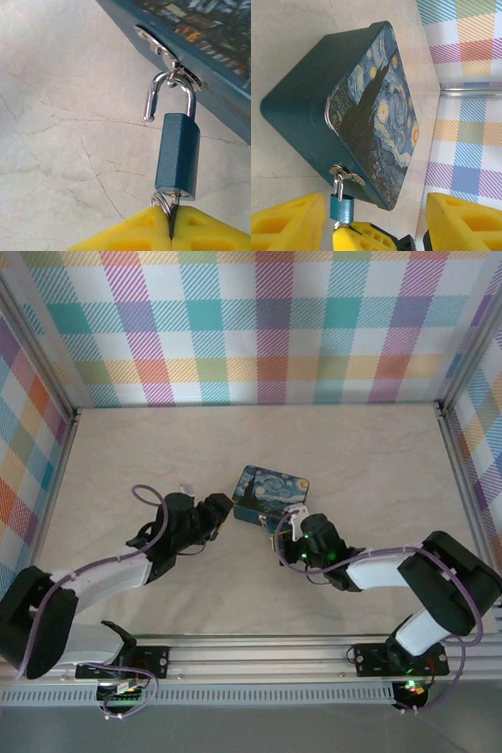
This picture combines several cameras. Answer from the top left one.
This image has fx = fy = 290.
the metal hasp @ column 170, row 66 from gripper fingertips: 5 centimetres
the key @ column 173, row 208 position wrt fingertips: right: 0 centimetres / up: 1 centimetre / back: 0 centimetres
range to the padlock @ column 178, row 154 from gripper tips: 2 centimetres
